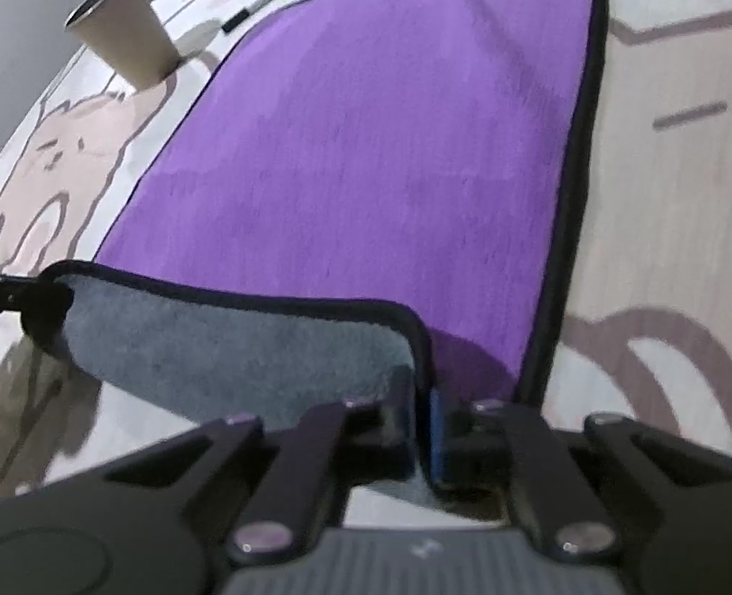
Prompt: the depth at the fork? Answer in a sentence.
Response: There isn't a fork in this view.

